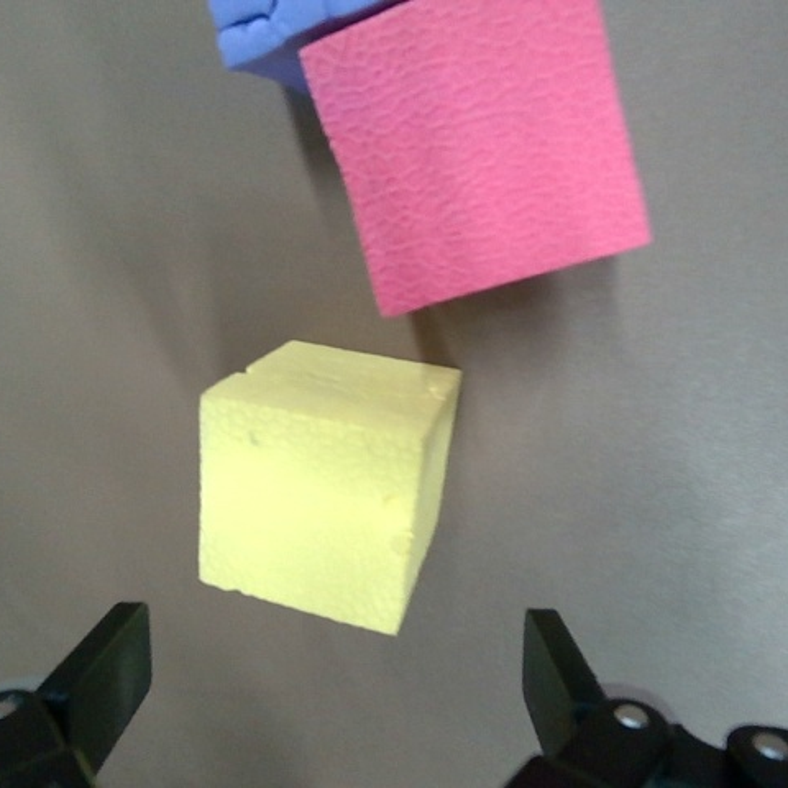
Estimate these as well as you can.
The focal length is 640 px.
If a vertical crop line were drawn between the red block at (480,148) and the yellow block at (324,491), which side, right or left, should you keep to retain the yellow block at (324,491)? Left.
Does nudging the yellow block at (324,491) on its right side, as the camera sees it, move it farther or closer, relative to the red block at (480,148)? Farther.
